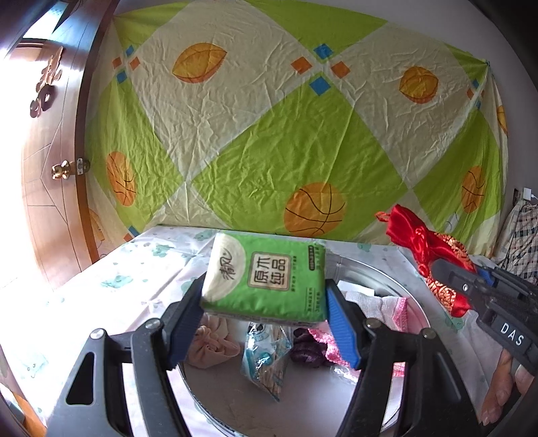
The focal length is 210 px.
the green tissue pack near (260,278) ↔ the pink-edged white cloth near (391,308) distance (millimetres) = 181
width across the green tissue pack (millimetres) = 65
